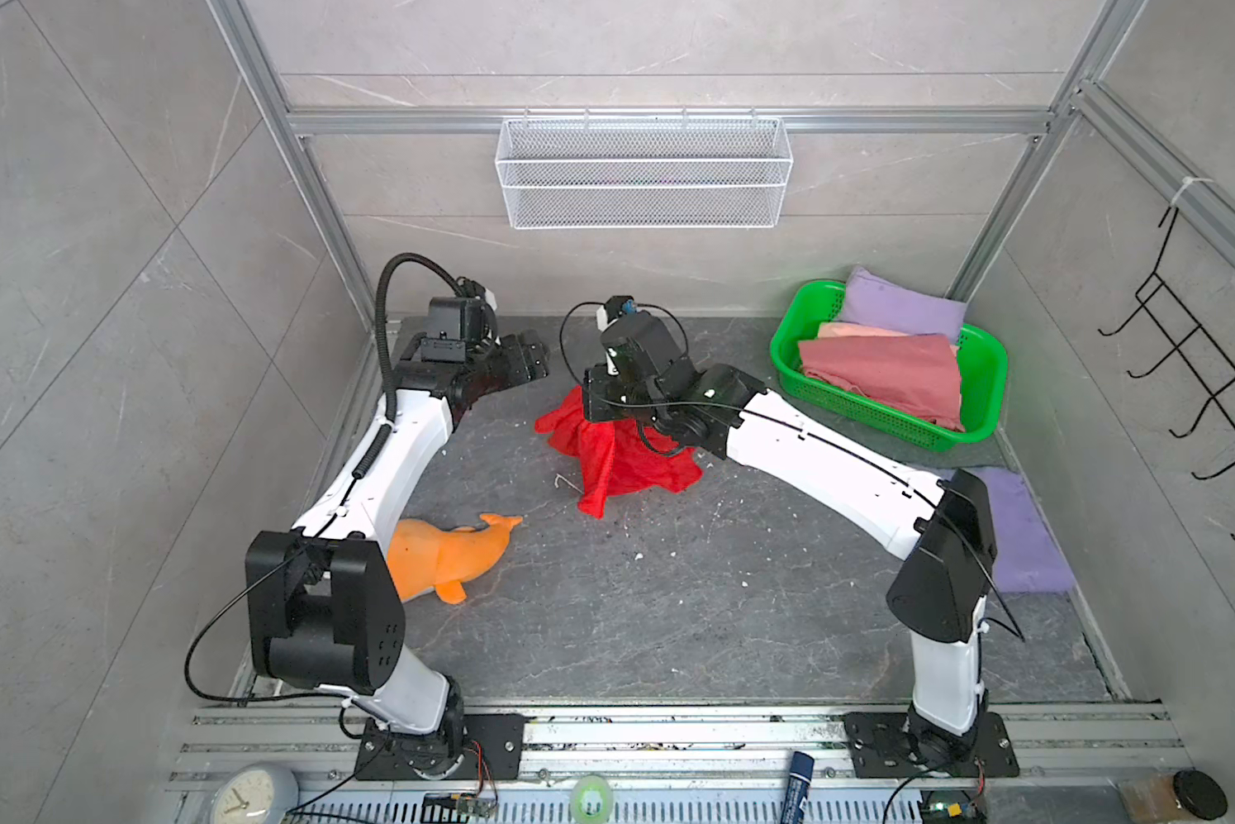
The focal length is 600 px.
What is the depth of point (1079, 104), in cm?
88.2
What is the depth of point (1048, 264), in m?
0.986
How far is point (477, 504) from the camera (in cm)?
96.4
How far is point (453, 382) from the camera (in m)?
0.612
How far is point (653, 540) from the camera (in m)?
0.928
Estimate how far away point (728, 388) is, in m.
0.581
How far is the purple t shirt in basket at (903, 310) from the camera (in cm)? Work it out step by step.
Physical size ~ 22.4 cm
Edge pixels: (843, 289), (963, 332)
Size in the image = sqrt((963 - 843)**2 + (332 - 289)**2) = 127 px
Distance from the camera = focal length * physical size / size in the image = 600 * 22.4 / 127 = 105.8 cm
